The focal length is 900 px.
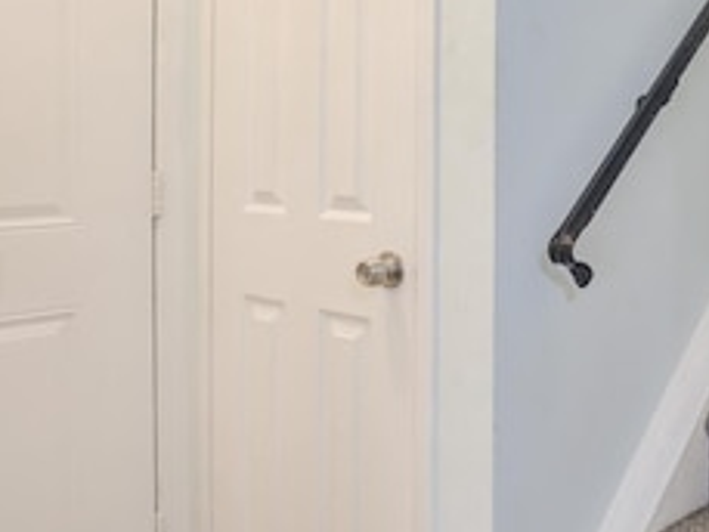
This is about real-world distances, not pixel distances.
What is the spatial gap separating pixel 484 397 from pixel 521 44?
58 cm

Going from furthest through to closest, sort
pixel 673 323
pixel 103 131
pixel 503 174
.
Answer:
pixel 103 131
pixel 673 323
pixel 503 174

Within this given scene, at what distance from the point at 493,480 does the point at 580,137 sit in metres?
0.59

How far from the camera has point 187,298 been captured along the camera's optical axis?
2.25 meters

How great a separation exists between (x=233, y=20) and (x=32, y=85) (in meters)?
0.42

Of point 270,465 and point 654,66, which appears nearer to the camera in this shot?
point 654,66

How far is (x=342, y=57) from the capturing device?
1751 mm

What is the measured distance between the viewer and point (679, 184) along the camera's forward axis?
5.70 feet

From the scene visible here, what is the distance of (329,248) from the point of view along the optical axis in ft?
5.96

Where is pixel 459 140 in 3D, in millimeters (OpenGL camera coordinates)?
(180, 212, -1502)

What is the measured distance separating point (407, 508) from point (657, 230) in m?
0.69

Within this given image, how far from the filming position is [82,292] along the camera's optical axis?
2149mm

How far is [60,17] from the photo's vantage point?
2029 mm

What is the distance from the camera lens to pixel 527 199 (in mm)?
1492

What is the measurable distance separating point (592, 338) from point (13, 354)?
47.2 inches

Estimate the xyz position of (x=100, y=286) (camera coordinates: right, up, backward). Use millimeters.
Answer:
(-531, -27, -2171)

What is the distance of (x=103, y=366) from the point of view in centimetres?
219

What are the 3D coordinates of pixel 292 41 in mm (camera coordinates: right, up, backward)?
(-118, 463, -1867)

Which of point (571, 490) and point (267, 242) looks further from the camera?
point (267, 242)

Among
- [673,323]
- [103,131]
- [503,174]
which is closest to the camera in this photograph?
[503,174]

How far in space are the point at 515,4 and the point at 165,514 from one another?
4.82 feet

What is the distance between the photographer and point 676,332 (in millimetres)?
1770
